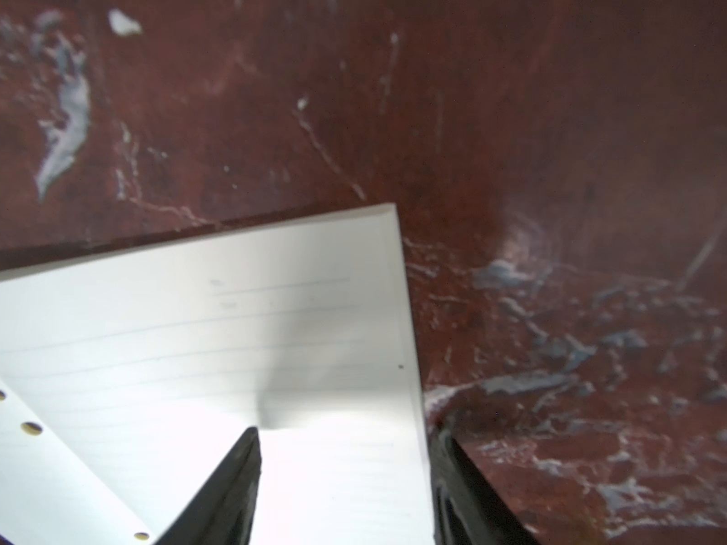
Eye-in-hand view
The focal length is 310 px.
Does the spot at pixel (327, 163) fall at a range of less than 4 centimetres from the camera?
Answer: no
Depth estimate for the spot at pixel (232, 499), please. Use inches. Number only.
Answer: 2.8
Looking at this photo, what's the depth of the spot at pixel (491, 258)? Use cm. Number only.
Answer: 6.7
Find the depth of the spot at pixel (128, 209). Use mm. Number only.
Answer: 70
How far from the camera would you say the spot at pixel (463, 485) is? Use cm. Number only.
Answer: 7.3
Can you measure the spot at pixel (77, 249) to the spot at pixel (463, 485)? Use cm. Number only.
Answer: 11.2
